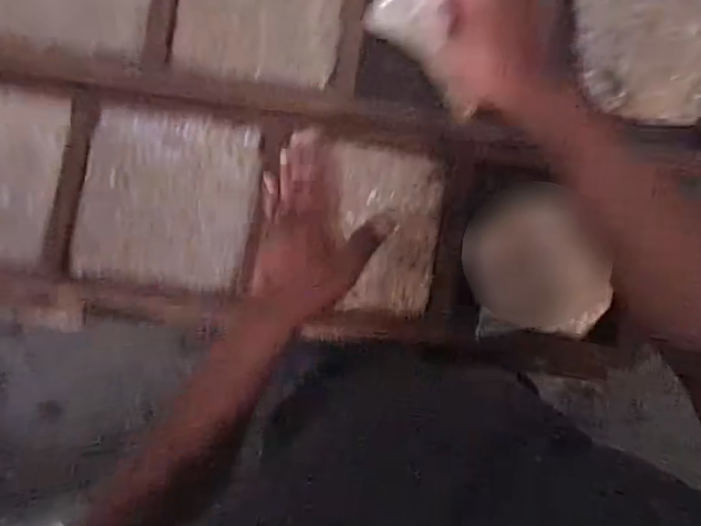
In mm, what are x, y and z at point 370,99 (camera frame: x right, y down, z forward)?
(23, -177, 613)

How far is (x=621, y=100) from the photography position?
616 millimetres

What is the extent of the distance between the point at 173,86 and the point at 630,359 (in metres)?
0.565

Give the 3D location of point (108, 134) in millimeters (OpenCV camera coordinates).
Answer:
(-257, -136, 612)

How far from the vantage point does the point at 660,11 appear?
0.597 meters

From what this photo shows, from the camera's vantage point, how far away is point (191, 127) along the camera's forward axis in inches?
24.31

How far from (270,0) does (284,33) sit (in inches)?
1.59

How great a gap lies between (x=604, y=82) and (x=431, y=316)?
32.7 cm

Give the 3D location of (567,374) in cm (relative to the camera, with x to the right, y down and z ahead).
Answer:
(22.4, 11.5, 55.9)

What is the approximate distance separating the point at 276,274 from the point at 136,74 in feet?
0.928

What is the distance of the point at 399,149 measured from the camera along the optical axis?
609 millimetres

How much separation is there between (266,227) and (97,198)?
187 millimetres

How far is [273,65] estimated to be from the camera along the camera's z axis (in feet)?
2.025

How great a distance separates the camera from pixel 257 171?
596 millimetres

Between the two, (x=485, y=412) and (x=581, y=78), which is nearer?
(x=485, y=412)

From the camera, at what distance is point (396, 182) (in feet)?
1.987

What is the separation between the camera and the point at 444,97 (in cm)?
53.9

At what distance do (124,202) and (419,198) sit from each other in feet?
1.033

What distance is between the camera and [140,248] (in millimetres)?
610

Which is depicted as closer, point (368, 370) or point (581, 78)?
point (368, 370)
